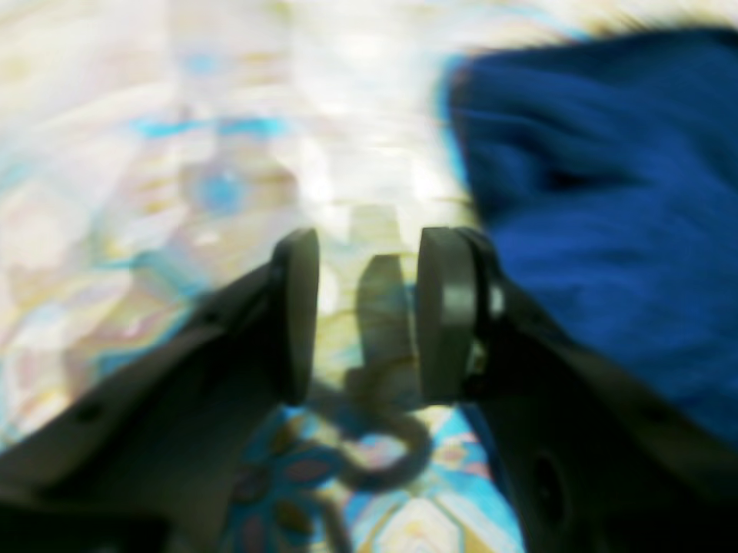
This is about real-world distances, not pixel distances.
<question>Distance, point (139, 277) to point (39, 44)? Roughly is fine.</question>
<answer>0.09m</answer>
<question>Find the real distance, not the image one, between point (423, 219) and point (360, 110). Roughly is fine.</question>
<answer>0.05m</answer>
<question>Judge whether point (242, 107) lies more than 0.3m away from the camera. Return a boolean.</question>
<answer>False</answer>
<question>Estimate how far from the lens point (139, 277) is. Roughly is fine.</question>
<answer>0.15m</answer>
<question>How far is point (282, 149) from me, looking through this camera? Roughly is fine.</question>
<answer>0.15m</answer>
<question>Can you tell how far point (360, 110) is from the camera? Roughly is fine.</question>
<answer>0.16m</answer>
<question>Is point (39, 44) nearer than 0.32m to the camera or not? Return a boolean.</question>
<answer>True</answer>
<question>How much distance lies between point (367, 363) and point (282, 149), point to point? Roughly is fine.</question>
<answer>0.09m</answer>
